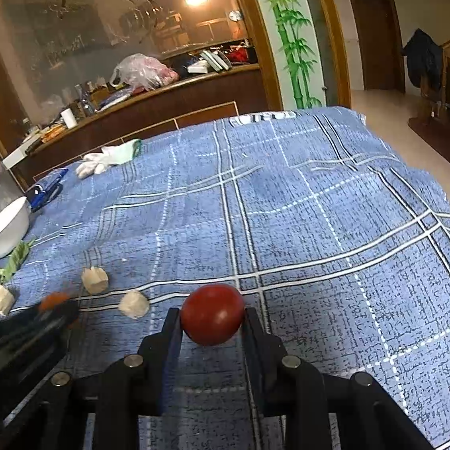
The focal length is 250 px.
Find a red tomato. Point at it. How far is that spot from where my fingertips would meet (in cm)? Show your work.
Where the fingertips would meet: at (211, 322), depth: about 12.9 cm
Red tomato: at (212, 314), depth: about 10.6 cm
Ahead = object depth - fingertip depth = 10.6 - 12.9 = -2.3 cm
Right of the fingertips: about 0.0 cm
Down from the fingertips: about -1.0 cm
Total distance = sqrt(ahead^2 + right^2 + down^2) = sqrt((-2.3)^2 + 0.0^2 + (-1.0)^2) = 2.5 cm
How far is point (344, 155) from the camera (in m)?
0.25
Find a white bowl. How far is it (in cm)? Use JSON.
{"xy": [10, 225], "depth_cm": 32.0}
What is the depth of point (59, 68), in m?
0.69
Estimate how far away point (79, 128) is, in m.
0.71
